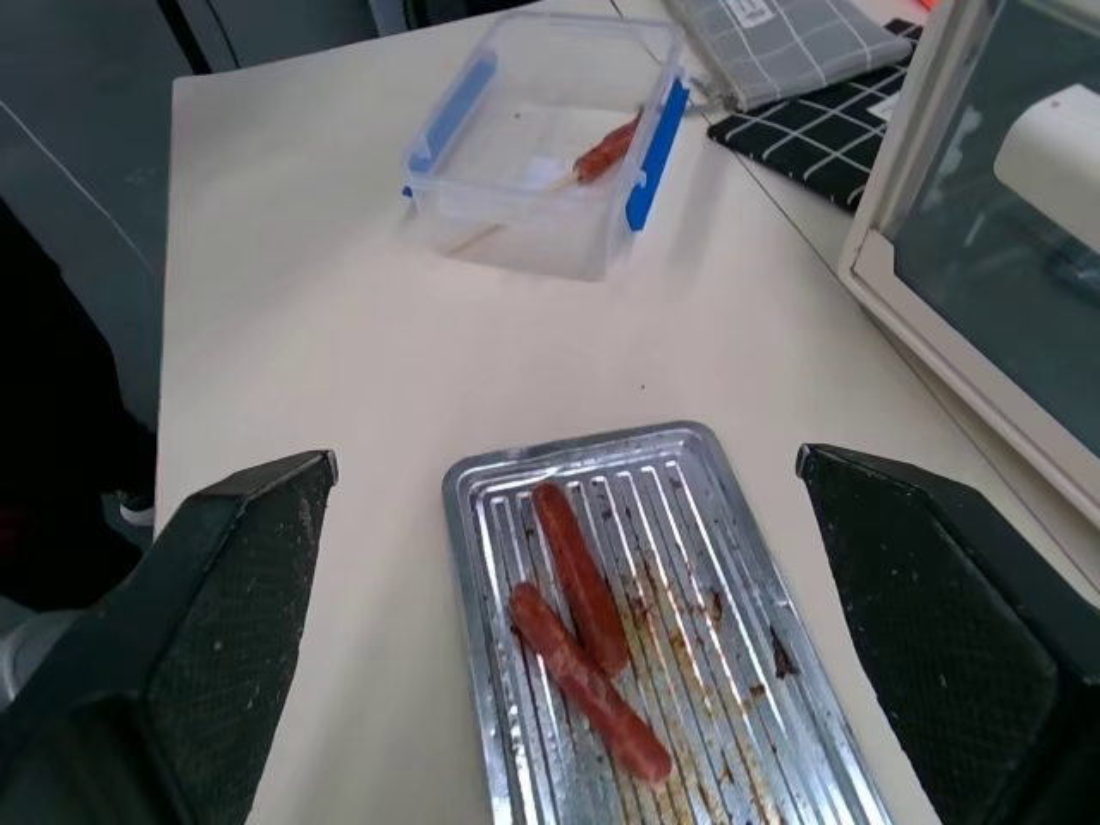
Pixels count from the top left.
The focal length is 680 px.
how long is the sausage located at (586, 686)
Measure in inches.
Probably 3.6 inches.
